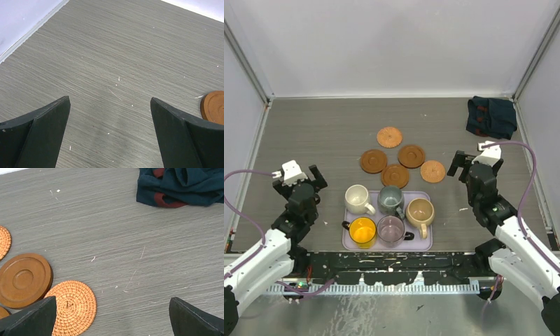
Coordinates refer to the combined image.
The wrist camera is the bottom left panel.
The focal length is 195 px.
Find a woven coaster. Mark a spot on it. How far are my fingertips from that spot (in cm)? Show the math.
Where the fingertips would meet: at (112, 300), depth ≈ 14.9 cm
Woven coaster: at (70, 307), depth ≈ 32.4 cm
Forward = object depth − fingertip depth = 32.4 − 14.9 = 17.5 cm
Right of the fingertips ≈ -7.1 cm
Down from the fingertips ≈ 3.2 cm
Straight-line distance = √(forward² + right² + down²) = √(17.5² + (-7.1)² + 3.2²) = 19.2 cm
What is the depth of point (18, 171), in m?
0.498
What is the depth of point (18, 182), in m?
0.480
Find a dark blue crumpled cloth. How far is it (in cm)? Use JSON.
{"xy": [187, 179], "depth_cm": 33.7}
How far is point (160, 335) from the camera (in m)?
0.295
